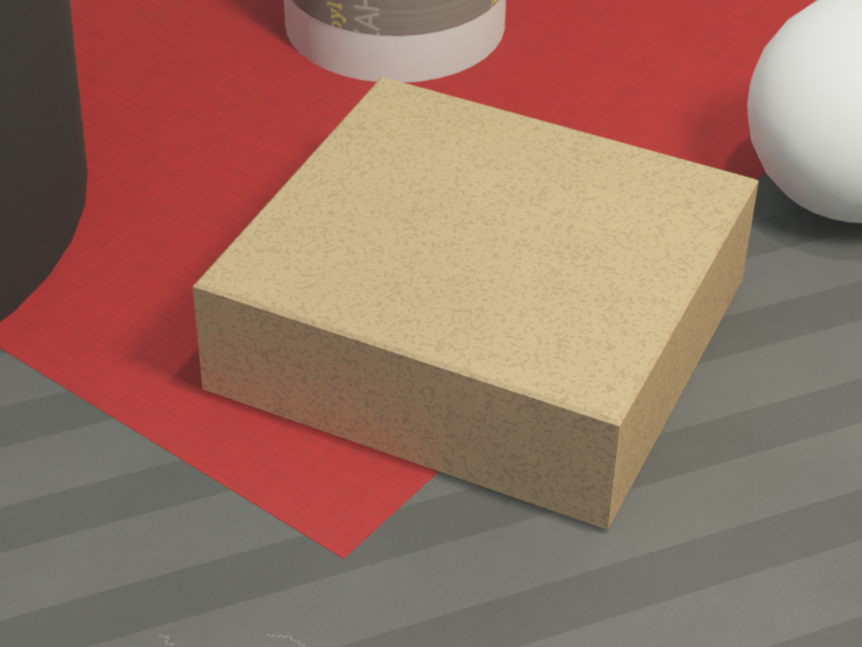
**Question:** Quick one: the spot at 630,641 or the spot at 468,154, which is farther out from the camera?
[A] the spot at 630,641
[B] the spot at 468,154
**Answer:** [B] the spot at 468,154

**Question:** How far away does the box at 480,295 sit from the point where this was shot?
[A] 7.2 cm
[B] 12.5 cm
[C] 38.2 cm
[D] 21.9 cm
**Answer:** [C] 38.2 cm

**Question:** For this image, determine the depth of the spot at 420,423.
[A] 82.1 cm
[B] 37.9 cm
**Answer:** [B] 37.9 cm

